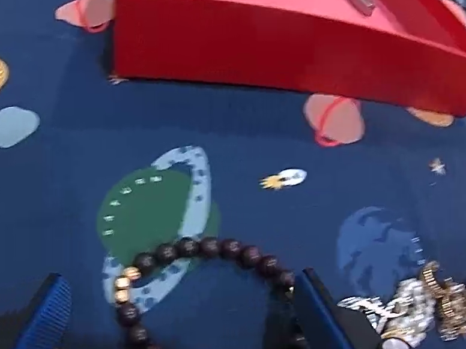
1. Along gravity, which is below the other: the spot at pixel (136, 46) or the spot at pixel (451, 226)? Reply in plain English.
The spot at pixel (451, 226) is lower.
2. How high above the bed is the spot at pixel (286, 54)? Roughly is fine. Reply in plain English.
Its height is 3 cm.
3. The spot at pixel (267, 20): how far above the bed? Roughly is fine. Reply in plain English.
Its height is 5 cm.
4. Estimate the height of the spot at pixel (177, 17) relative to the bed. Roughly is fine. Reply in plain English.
Its height is 4 cm.
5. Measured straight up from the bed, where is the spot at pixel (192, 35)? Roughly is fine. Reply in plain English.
Its height is 3 cm.
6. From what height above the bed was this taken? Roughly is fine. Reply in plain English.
The camera is at 13 cm.
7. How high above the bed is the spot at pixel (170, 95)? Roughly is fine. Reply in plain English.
Its height is 0 cm.
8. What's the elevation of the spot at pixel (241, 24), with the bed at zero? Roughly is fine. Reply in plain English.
Its height is 4 cm.
